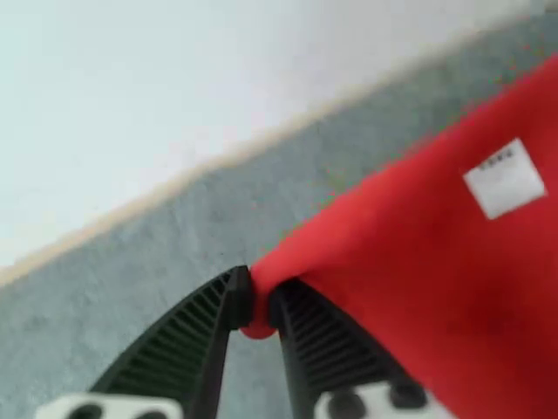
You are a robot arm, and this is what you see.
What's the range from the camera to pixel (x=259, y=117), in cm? Roughly 32.4 centimetres
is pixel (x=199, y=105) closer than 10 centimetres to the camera No
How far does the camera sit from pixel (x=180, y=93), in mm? Roughly 309 millimetres
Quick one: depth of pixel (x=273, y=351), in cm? Roughly 23.7 centimetres
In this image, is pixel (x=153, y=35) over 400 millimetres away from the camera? No
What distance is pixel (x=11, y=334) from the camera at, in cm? Roughly 33.6 centimetres
